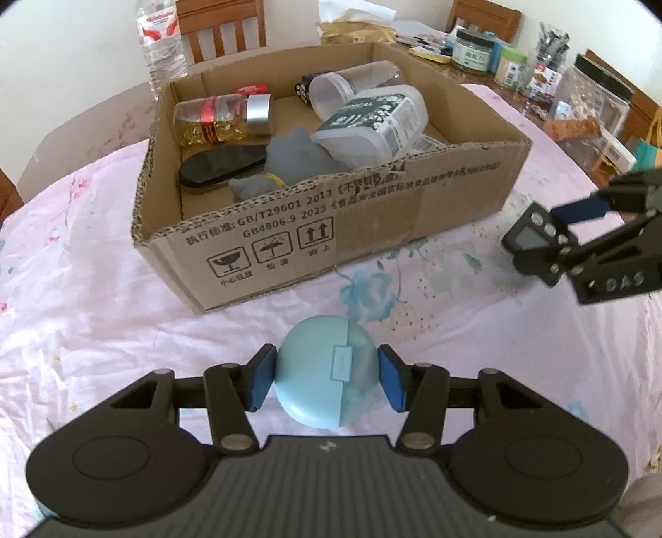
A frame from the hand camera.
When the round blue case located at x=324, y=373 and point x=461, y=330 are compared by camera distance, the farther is point x=461, y=330.
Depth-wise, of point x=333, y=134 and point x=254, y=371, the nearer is point x=254, y=371.
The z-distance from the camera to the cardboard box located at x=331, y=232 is 16.4 centimeters.
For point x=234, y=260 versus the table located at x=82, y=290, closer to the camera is point x=234, y=260.
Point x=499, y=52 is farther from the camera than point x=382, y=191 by 23.0 centimeters.
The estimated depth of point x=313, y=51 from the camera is 27.8 centimeters.
